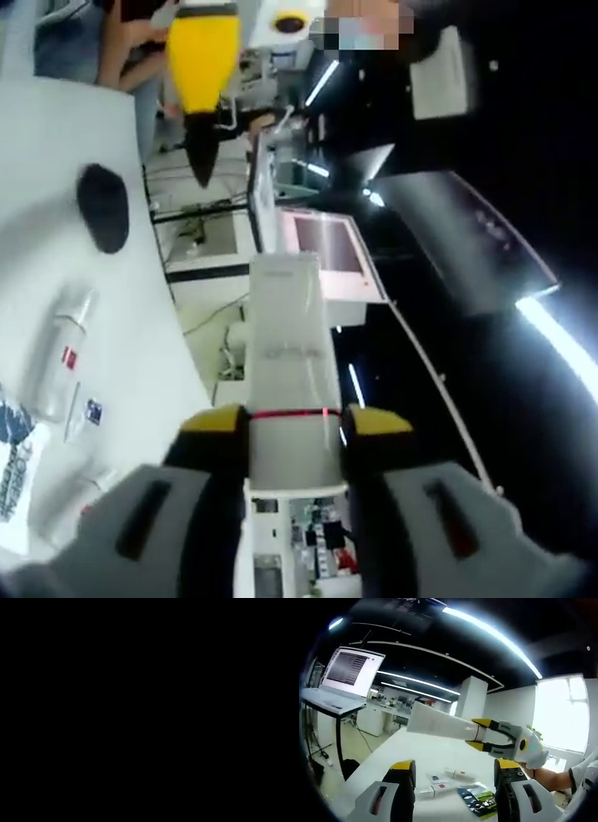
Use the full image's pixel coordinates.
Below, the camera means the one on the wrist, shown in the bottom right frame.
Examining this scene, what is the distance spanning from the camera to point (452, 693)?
17.137ft

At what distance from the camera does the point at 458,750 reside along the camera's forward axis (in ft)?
2.37

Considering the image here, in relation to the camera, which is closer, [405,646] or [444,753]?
[444,753]

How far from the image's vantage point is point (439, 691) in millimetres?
5198

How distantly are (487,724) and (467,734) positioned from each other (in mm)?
55

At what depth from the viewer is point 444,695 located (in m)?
5.31

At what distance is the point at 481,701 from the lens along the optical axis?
3.20 metres

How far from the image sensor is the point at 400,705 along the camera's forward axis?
4.69 m

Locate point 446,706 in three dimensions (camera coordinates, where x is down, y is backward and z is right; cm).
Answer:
(-49.6, -531.8, -32.8)

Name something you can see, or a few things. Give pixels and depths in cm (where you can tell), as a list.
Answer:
- table [415,754]: 44.2 cm
- sachet [436,777]: 29.3 cm
- laptop [345,672]

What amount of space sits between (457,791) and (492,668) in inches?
119.73

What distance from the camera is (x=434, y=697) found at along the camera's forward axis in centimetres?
508.5

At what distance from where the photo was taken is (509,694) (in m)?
3.00

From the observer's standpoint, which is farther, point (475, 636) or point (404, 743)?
point (475, 636)

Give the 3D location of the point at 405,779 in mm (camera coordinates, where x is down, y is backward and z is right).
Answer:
(52, -63, -39)

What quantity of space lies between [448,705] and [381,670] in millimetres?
4113

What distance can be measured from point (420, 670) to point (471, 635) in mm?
2694

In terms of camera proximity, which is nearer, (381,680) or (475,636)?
(475,636)
